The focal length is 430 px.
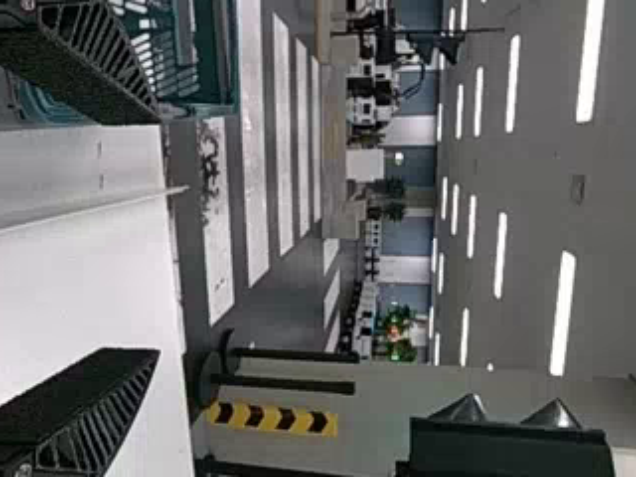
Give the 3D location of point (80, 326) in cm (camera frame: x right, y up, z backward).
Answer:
(-25.7, -9.6, -46.2)

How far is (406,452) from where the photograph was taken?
2388mm

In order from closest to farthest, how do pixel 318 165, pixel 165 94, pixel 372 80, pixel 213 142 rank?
pixel 165 94 < pixel 213 142 < pixel 318 165 < pixel 372 80

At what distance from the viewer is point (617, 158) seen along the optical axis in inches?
124.16

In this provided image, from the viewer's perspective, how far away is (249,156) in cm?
325.8

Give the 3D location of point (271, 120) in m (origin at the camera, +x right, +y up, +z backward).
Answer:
(-0.412, 1.043, -3.787)

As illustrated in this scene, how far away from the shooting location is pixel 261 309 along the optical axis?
3.67 metres

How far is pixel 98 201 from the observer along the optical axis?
1.544 ft

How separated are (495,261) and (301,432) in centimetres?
493.1

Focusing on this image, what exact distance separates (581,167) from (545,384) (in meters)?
1.99

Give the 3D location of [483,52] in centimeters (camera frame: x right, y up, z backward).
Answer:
(300.8, 338.0, -779.0)

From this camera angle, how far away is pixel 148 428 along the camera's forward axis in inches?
23.40

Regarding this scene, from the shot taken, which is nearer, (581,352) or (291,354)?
(291,354)

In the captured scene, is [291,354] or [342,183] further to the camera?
[342,183]

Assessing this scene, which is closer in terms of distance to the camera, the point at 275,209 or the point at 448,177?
the point at 275,209

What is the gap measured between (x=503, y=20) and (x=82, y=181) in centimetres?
731.1

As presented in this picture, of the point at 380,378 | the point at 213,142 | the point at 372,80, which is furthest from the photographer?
the point at 372,80

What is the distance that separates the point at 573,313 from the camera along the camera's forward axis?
3787 mm

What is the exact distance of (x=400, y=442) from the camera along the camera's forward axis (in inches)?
94.37

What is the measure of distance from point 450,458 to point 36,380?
1.61 metres

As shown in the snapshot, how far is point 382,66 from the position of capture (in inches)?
368.31

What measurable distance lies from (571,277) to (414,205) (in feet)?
33.91

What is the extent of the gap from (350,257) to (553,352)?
307.61 inches
